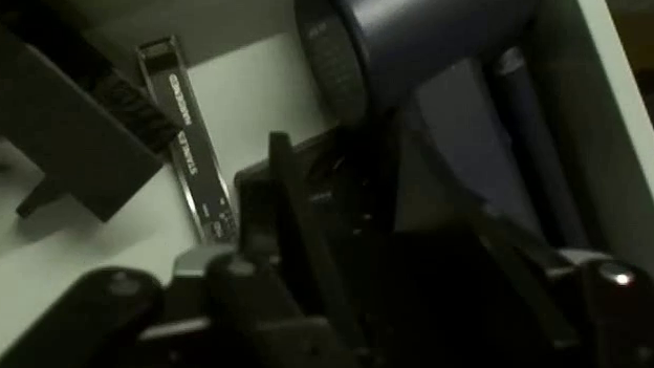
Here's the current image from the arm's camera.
Operator: Work out how far the black rectangular slab located at (45, 114) is from the camera's viewpoint. In meters, please. Reply in plain English.
Robot: Somewhere near 0.234 m.
Operator: Measure the spot at pixel (100, 163) to the black rectangular slab located at (45, 114), straight line. In meters, please. Reply in plain English.
Robot: That's roughly 0.023 m.
Operator: Let me know the depth of the spot at pixel (498, 150). In meters, please. Reply in plain English.
Robot: Somewhere near 0.278 m.
Operator: Camera-to-spot at pixel (100, 163) range? In meters, please. Reply in plain English.
Robot: 0.241 m or so.
Operator: Guess how far the spot at pixel (432, 28) is from the lens. In meters, please. Reply in plain English.
Robot: The camera is 0.264 m from the spot at pixel (432, 28).
